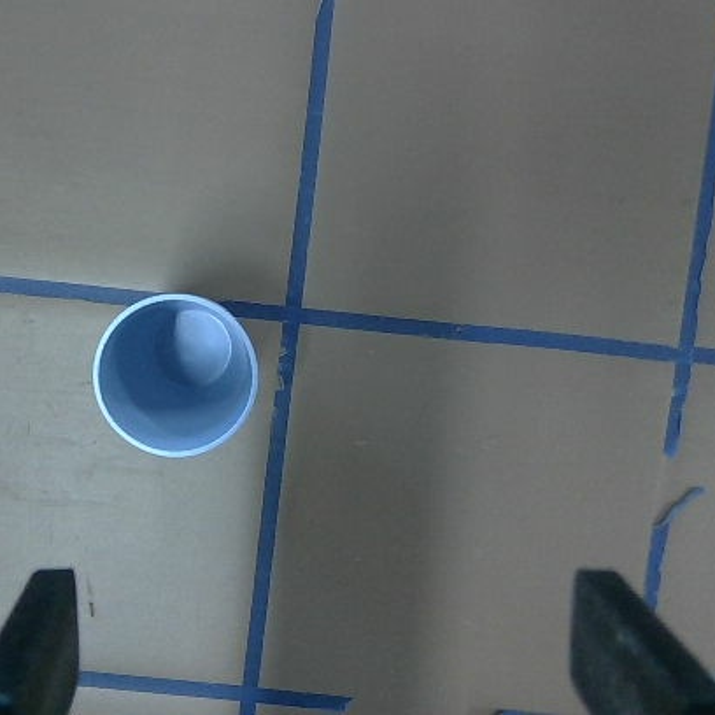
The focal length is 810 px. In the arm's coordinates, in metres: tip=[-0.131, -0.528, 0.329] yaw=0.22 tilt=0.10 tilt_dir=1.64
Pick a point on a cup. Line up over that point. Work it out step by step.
Cup: at (174, 360)
Spot straight below the gripper: (272, 384)
Gap right in the picture ≈ -0.060 m
Gap up in the picture ≈ 0.016 m
Picture right, in the arm's axes = (cos(yaw), sin(yaw)) = (cos(0.22), sin(0.22)) = (0.976, 0.218)
Picture up, in the arm's axes = (-sin(yaw), cos(yaw)) = (-0.218, 0.976)
Move = gap right · picture right + gap up · picture up = -0.060 · (0.976, 0.218) + 0.016 · (-0.218, 0.976) = (-0.062, 0.003) m
Target = tip + move = (-0.131, -0.528) + (-0.062, 0.003) = (-0.193, -0.525) m
Distance to move = √((-0.062)² + 0.003²) = 0.062 m
Lined up before the move (within 0.02 m)? 0.062 ≥ 0.02, so no
